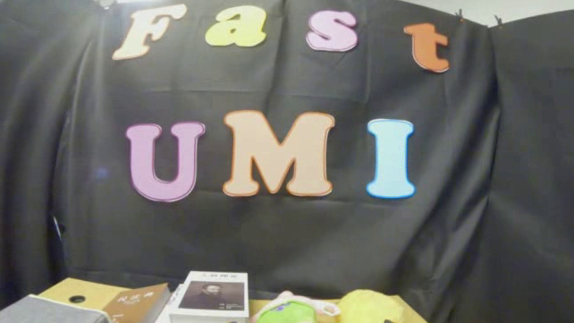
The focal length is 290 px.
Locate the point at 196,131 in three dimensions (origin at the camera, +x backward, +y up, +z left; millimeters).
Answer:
(-996, 127, 318)

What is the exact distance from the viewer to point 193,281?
2.216 ft

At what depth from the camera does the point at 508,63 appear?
95.8 centimetres

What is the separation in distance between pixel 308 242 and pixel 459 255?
1.882ft

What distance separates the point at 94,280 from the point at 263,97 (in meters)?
1.037

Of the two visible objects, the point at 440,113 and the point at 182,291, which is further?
the point at 440,113

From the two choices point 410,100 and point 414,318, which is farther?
point 410,100

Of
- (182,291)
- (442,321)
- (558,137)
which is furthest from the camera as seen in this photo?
(442,321)

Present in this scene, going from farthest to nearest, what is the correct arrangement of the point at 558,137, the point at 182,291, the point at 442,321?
the point at 442,321
the point at 558,137
the point at 182,291

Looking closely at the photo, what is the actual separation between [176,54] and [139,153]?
1.495 ft

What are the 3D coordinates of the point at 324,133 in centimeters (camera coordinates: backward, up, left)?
(-100.7, 11.2, -12.9)

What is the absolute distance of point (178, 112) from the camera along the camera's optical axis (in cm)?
100.0

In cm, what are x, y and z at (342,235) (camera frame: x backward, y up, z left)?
(-95.4, -28.8, -18.9)

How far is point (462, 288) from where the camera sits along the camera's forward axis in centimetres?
88.5

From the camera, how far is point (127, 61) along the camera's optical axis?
100.6 centimetres

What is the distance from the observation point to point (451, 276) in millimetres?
875

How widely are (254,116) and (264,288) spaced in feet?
2.260

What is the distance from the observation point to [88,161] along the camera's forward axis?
0.945m

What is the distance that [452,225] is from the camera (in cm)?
93.0

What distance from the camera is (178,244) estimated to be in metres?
0.956

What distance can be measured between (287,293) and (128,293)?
0.454 metres

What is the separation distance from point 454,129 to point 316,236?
0.702m

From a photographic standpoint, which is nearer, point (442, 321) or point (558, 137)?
point (558, 137)
